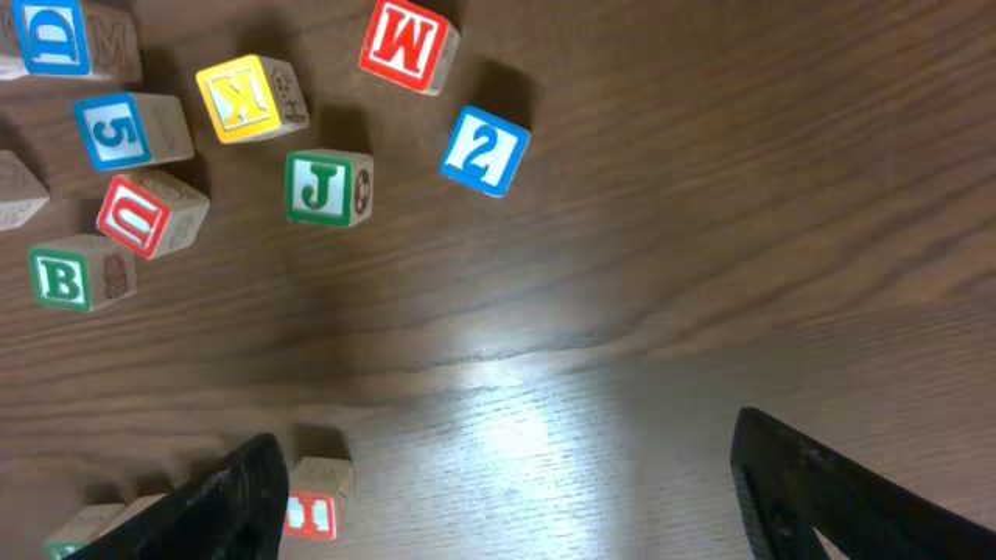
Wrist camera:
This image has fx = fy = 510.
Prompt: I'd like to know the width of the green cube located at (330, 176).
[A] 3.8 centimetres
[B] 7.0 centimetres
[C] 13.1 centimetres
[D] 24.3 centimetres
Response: A

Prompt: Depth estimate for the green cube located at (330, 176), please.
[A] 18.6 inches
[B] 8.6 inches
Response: B

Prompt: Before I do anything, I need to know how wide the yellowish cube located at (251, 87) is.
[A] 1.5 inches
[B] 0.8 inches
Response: A

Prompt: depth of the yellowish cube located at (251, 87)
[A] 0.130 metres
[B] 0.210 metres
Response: B

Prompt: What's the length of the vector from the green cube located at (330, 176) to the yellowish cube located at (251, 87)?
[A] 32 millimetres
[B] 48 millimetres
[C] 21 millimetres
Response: B

